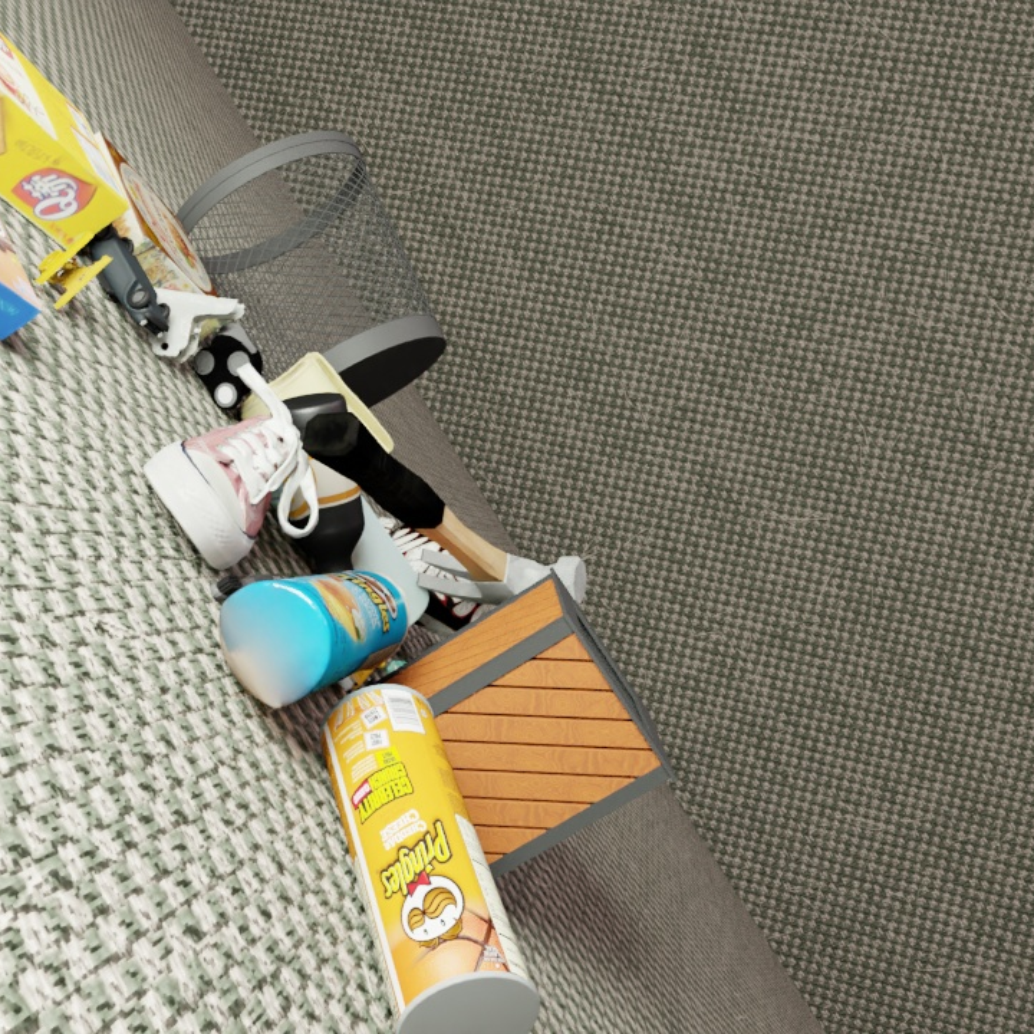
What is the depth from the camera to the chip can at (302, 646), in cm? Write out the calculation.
Edges: (218, 623), (410, 623)
Physical span across the line of sight ~ 12.2 cm
Span in pixels = 410 - 218 = 192 px
Focal length ~ 1320 px
Depth = focal length * physical span / span in pixels = 1320 * 12.2 / 192 = 83.9 cm
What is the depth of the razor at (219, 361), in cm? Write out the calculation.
Edges: (206, 339), (248, 393)
Physical span across the line of sight ~ 6.2 cm
Span in pixels = sqrt((248 - 206)**2 + (393 - 339)**2) = 68 px
Depth = focal length * physical span / span in pixels = 1320 * 6.2 / 68 = 120.4 cm
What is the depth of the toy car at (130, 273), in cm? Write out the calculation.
Edges: (99, 231), (157, 333)
Physical span across the line of sight ~ 9.1 cm
Span in pixels = sqrt((157 - 99)**2 + (333 - 231)**2) = 117 px
Depth = focal length * physical span / span in pixels = 1320 * 9.1 / 117 = 102.7 cm
